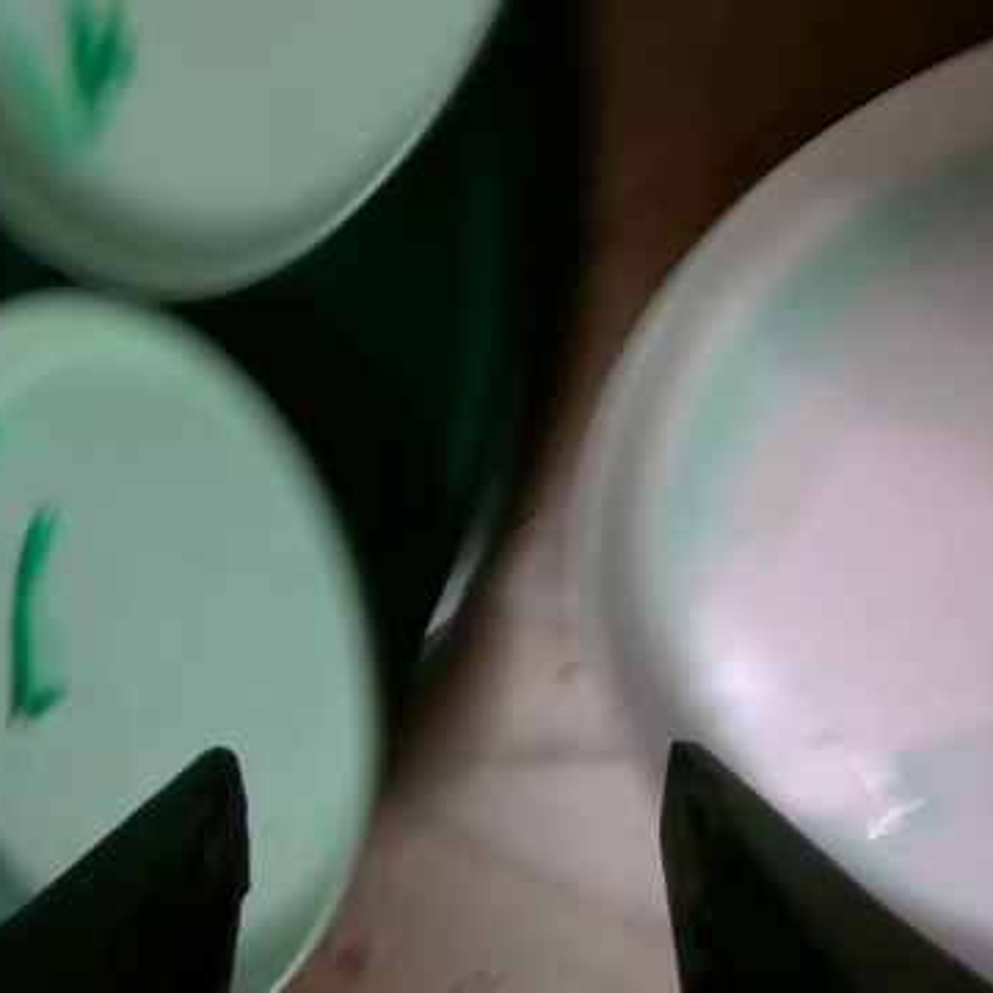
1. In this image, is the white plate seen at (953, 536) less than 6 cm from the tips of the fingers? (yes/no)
No
